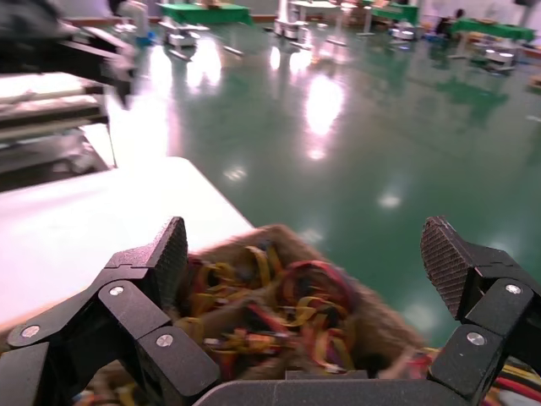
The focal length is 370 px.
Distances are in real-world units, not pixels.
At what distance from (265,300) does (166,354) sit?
0.373 m

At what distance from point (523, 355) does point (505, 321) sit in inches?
0.88

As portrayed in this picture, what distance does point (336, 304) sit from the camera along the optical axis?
17.17 inches

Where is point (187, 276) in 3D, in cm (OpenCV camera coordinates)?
(-9.8, 8.6, 43.4)

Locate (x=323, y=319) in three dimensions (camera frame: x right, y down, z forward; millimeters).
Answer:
(60, 132, 414)

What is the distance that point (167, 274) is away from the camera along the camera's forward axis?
12.3 centimetres

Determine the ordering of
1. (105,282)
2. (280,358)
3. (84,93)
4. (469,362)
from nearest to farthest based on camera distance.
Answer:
1. (469,362)
2. (105,282)
3. (280,358)
4. (84,93)

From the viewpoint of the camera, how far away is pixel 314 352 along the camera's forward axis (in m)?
0.370

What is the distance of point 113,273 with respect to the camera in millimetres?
109

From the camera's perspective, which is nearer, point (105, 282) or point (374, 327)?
point (105, 282)

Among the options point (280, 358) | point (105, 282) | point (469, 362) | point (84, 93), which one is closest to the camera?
point (469, 362)

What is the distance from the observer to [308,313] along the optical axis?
41.7 cm

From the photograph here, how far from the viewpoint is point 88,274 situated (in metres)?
0.745

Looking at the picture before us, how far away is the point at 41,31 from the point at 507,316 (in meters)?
0.337

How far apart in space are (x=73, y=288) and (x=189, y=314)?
41.4cm

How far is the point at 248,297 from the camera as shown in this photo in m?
0.434

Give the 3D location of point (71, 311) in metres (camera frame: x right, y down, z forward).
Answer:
(-0.050, 0.027, 0.093)

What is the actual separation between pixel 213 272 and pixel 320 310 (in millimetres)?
136

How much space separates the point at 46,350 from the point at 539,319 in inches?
4.66

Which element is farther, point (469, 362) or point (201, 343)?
point (201, 343)

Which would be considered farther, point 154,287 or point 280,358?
point 280,358

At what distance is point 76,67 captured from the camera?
0.953 ft

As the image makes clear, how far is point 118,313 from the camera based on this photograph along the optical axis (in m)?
0.090
